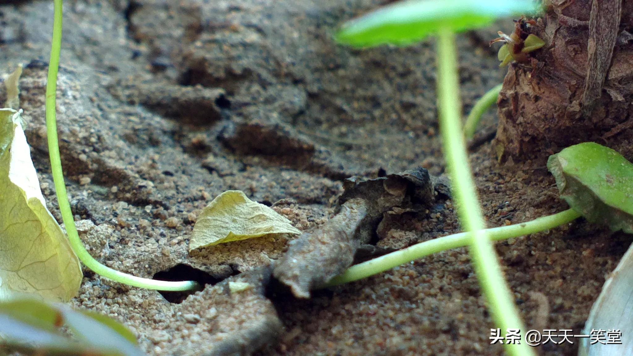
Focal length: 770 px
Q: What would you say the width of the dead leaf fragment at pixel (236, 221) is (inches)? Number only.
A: 0.3
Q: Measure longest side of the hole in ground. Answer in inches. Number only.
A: 0.5
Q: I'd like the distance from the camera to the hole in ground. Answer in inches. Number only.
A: 4.9
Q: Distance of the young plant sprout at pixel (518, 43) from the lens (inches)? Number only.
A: 5.0
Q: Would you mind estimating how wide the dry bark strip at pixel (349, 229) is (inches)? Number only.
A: 0.3
